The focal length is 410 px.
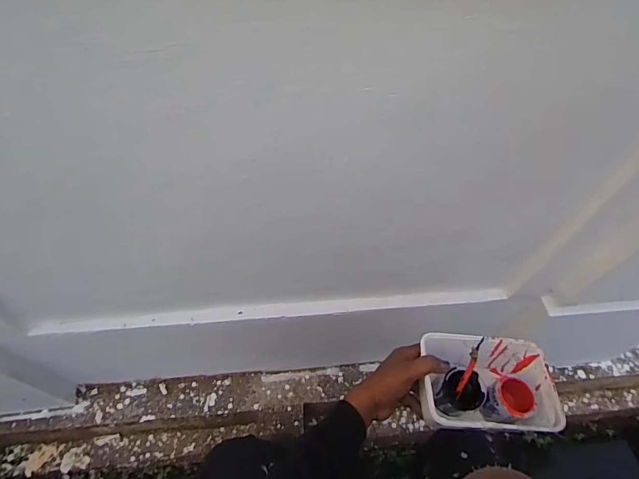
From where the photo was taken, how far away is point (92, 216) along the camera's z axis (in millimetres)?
529

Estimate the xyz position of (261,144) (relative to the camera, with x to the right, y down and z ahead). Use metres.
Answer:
(-0.093, -0.151, 0.646)

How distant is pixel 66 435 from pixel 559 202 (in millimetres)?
1233

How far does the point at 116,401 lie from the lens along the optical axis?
103.0cm

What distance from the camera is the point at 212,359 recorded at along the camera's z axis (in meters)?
1.221

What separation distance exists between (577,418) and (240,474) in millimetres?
1148

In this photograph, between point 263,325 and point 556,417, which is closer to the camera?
point 556,417

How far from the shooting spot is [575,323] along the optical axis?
108.4cm

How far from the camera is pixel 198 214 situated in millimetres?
649

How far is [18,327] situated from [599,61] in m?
0.971

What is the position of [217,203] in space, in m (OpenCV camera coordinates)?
(-0.166, -0.058, 0.659)

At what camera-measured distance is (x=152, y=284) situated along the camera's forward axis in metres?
0.667

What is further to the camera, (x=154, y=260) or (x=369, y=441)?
(x=369, y=441)

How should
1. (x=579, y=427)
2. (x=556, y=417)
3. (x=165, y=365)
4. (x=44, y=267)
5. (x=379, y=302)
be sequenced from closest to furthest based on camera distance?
(x=556, y=417) → (x=44, y=267) → (x=379, y=302) → (x=165, y=365) → (x=579, y=427)

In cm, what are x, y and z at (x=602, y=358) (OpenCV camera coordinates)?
(75.7, 31.8, 109.9)

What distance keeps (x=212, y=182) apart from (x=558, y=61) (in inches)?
19.76

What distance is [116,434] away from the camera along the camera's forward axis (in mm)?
1117

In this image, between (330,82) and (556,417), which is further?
(330,82)

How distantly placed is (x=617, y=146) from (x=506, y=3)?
0.229m

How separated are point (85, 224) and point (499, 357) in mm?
609

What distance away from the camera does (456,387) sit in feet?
1.801

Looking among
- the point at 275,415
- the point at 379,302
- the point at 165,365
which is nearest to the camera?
the point at 379,302

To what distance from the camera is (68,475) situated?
42.94 inches
